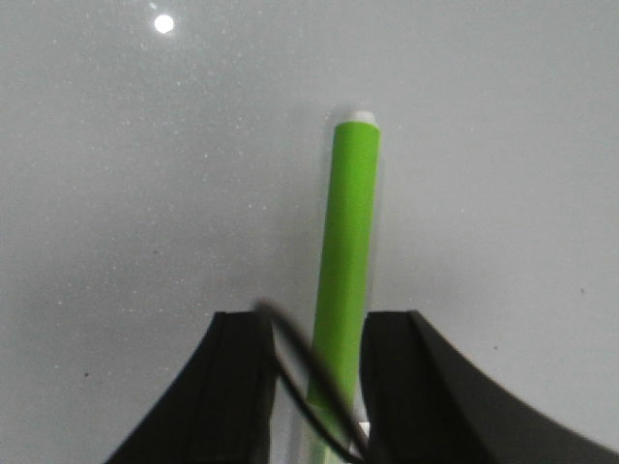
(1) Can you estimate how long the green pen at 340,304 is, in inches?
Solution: 3.6 in, roughly.
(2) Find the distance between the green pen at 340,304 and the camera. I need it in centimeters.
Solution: About 15.3 cm from the camera.
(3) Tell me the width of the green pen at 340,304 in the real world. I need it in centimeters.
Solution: Roughly 1.5 cm.
